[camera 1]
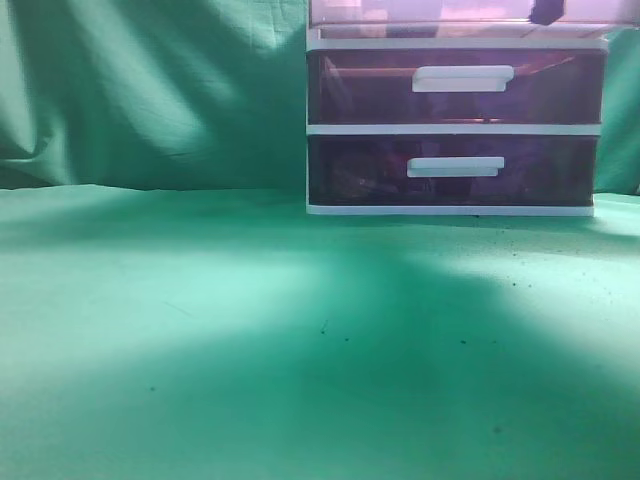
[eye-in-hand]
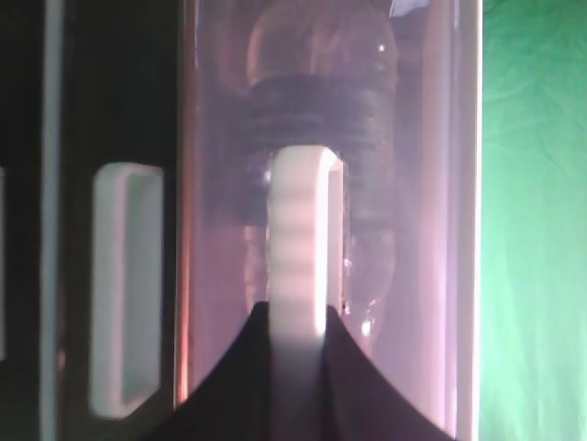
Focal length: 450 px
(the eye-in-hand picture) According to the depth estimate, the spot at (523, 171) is 38.6cm from the camera.
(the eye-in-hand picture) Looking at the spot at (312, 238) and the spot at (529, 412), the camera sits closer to the spot at (312, 238).
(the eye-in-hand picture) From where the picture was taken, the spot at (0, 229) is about 23.3cm away.
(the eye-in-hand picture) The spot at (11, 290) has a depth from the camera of 23.2cm.
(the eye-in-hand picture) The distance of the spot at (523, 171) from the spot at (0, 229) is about 38.0cm.
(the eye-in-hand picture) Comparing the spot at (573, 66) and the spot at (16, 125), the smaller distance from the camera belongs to the spot at (16, 125).
